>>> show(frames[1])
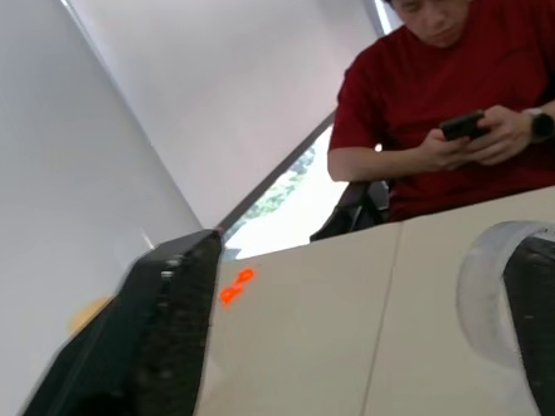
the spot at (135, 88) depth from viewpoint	971mm.
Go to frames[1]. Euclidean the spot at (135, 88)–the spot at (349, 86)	464mm.
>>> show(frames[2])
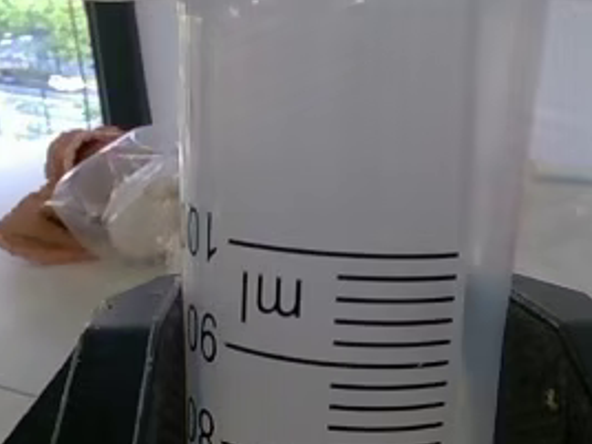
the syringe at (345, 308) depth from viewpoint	78mm.
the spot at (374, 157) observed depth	76mm.
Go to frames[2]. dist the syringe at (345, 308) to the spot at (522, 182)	22mm.
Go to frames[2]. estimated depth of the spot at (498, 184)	81mm.
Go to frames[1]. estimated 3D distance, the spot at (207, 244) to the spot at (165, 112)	973mm.
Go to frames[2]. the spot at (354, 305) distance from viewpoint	78mm.
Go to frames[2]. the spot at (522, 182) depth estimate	86mm.
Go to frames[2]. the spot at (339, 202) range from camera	77mm.
